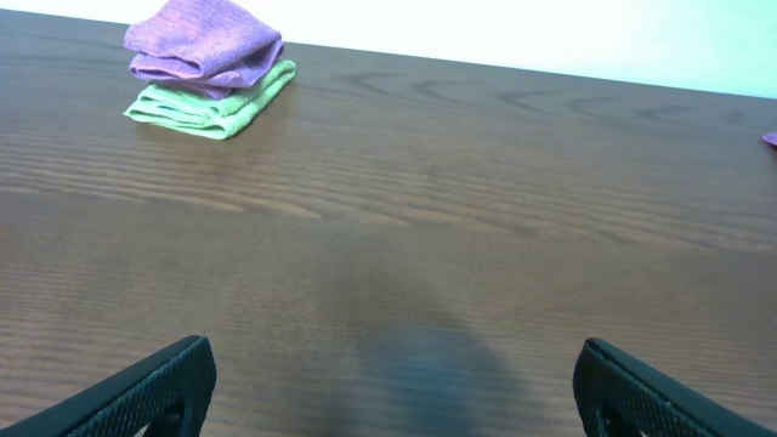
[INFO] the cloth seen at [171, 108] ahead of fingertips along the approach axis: 318 millimeters
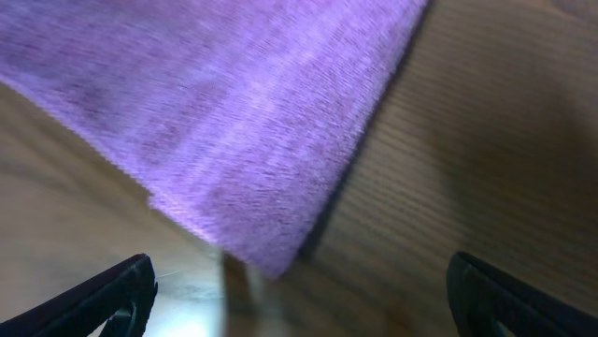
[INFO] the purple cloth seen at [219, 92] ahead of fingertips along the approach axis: 72 millimeters
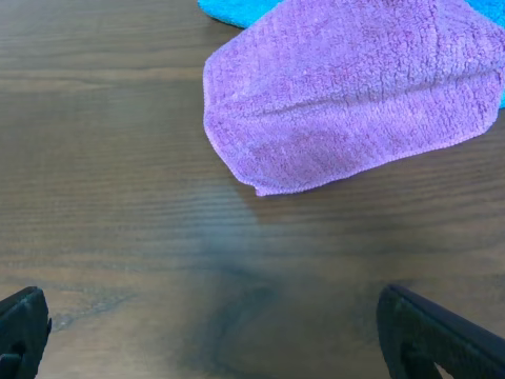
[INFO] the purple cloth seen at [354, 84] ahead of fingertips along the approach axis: 159 millimeters
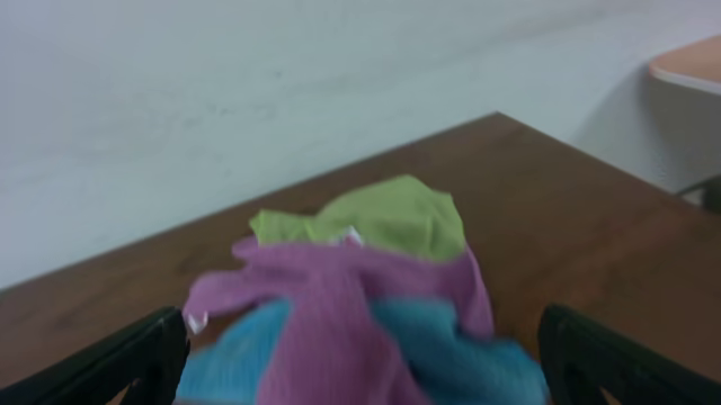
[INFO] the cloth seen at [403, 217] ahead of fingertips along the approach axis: 265 millimeters
